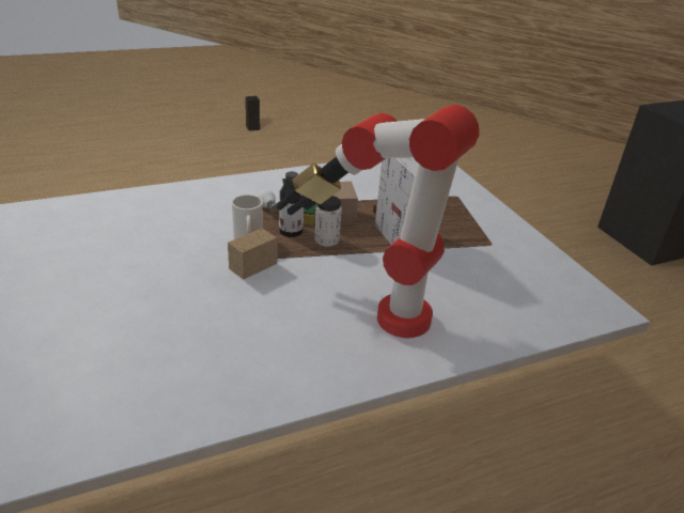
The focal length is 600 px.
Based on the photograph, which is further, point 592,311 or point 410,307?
point 592,311

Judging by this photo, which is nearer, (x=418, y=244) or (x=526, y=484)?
(x=418, y=244)

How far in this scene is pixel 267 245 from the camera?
1349 millimetres

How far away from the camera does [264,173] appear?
5.829 feet

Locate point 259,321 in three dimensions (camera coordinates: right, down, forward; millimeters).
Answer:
(-169, 132, 1232)

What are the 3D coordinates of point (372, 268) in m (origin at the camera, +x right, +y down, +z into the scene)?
(0.071, 0.029, 1.409)

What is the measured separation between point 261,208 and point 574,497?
4.222 feet

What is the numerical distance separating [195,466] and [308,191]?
3.408ft

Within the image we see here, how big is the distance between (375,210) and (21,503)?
3.412 ft

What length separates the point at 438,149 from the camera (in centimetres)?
97.9

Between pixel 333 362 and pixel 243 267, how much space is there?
0.322m

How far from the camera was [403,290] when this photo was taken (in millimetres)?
1177

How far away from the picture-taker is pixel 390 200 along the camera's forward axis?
145.7 centimetres

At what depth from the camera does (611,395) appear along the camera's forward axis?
2.180m

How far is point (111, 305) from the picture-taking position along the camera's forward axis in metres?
1.246

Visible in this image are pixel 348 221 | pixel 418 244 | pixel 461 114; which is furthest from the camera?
pixel 348 221

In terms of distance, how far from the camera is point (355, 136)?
45.10 inches
